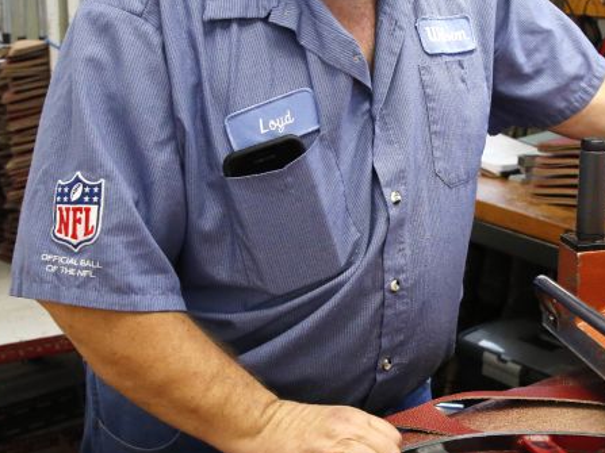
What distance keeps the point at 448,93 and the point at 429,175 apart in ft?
0.41

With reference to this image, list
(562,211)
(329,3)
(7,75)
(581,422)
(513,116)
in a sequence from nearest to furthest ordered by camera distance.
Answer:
(581,422), (329,3), (513,116), (562,211), (7,75)

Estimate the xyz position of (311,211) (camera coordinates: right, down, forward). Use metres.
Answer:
(0.01, -0.02, 1.28)

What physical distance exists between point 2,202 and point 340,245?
9.34 ft

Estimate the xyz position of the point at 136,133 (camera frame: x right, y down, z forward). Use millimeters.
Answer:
(-183, -105, 1233)

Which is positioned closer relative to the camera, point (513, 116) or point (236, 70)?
point (236, 70)

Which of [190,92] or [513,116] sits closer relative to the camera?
[190,92]

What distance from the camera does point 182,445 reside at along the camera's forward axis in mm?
1441

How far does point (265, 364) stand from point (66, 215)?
0.98 ft

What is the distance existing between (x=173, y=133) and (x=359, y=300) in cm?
31

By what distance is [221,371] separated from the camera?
3.93 ft

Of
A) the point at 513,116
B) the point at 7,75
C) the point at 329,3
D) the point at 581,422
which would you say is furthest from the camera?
the point at 7,75

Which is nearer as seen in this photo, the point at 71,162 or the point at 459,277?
the point at 71,162

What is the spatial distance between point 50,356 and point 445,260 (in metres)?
1.79

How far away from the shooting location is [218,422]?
1.17 metres

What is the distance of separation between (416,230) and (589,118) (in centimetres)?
46

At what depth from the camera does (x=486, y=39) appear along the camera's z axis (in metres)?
1.57

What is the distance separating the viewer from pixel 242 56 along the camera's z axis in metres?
1.29

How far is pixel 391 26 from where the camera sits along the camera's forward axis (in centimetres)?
140

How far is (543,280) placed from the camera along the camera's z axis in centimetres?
125

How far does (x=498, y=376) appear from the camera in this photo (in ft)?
7.87

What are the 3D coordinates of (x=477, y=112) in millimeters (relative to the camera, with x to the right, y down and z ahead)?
(244, -159, 1486)

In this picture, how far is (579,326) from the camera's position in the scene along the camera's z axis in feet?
3.88
